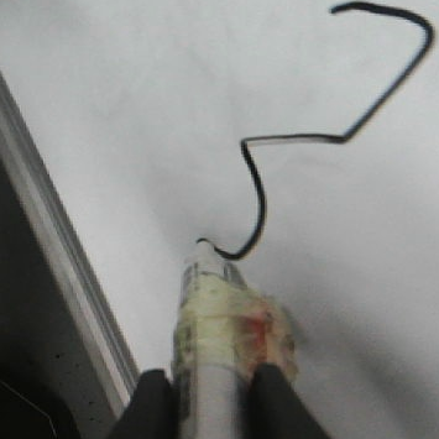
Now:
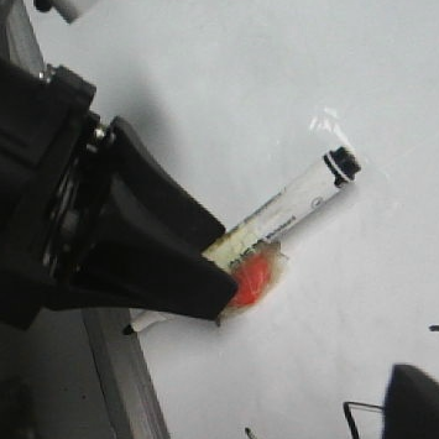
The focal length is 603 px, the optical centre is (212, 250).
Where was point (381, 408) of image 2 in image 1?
[280, 137]
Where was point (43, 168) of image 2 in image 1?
moved
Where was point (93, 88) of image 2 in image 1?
moved
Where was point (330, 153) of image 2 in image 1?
out of view
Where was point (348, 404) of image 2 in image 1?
[246, 142]
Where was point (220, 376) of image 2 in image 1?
[109, 140]
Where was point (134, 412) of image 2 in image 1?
[30, 201]
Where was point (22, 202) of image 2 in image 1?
out of view
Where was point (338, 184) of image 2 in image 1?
out of view
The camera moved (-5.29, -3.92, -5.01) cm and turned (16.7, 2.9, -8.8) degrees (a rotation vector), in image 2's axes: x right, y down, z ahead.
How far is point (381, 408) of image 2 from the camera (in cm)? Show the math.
Same point in image 1: (280, 137)
Lens distortion: small
Without the rotation = (280, 137) rotated by (-16.7, -2.9, 8.8) degrees = (251, 323)
Parallax in x = 251 - 381 = -130 px
Pixels from centre = 251 - 212 = 39 px
Depth = (focal length * move right - pixels from centre * move ahead) / parallax = (603 * (-5.29) - 39 * (-5.01)) / (-130) = (-3189.87 - (-195.39)) / (-130) = -2994.48 / (-130) = 23.0 cm
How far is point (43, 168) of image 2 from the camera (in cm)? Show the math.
Same point in image 1: it moved, so can't triangulate
Depth ≈ 19.8 cm
